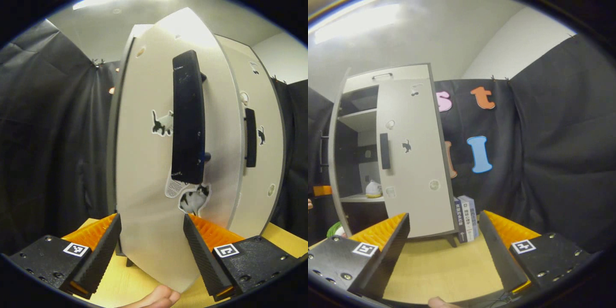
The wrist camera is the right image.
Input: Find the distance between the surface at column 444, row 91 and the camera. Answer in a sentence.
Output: The estimated depth of the surface at column 444, row 91 from the camera is 1142 millimeters.
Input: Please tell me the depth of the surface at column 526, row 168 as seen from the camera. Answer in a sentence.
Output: The photo places the surface at column 526, row 168 at a depth of 1120 millimeters.
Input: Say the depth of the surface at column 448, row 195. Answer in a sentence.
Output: The camera is separated from the surface at column 448, row 195 by 522 millimeters.
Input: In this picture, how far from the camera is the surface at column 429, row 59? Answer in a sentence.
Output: The range from the camera to the surface at column 429, row 59 is 1960 millimeters.
